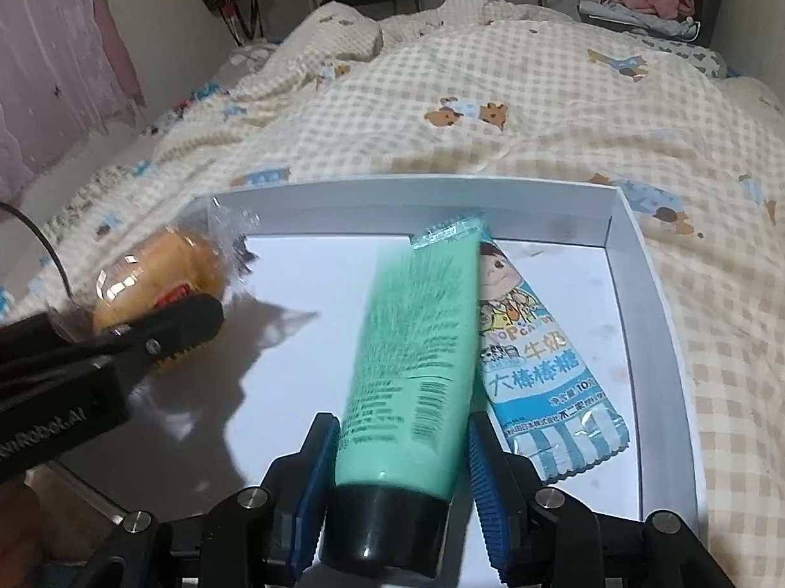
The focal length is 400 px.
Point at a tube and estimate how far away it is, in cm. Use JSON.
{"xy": [416, 356], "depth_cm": 12.0}
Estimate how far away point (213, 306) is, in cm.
14.3
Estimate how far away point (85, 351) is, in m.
0.093
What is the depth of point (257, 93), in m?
0.580
